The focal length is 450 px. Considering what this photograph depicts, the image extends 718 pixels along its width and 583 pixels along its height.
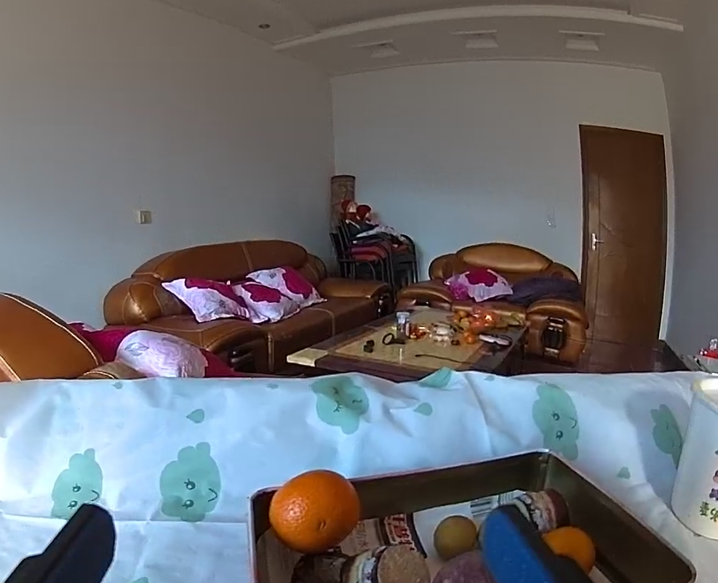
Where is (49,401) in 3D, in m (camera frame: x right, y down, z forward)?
(-0.260, 0.083, 0.301)

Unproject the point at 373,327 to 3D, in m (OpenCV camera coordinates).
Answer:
(0.074, 0.181, 2.255)

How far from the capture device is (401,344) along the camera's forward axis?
6.257 feet

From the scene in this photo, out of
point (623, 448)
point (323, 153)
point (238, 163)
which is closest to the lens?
point (623, 448)

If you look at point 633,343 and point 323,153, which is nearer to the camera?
point 633,343

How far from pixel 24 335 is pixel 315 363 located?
3.483 feet

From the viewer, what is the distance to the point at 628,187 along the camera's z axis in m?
3.730

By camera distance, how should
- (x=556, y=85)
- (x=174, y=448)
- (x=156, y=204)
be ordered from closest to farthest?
(x=174, y=448) → (x=156, y=204) → (x=556, y=85)

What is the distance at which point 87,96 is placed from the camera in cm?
222.6

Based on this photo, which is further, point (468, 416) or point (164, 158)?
point (164, 158)

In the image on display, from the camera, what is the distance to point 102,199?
2.394 meters

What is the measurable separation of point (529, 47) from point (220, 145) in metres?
3.009

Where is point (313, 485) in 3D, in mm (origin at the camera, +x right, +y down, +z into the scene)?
(-21, 94, 201)

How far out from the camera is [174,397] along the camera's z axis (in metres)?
0.318

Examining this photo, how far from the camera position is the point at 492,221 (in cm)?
428.1

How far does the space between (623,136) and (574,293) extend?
5.993 feet

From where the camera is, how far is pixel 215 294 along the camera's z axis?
7.989ft

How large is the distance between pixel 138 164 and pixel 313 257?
193.2 cm

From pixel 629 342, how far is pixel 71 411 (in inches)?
183.60

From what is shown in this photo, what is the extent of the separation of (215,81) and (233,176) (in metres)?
0.842

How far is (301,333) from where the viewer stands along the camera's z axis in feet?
8.491

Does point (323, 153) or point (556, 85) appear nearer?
point (556, 85)

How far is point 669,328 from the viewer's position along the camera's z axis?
3600 mm
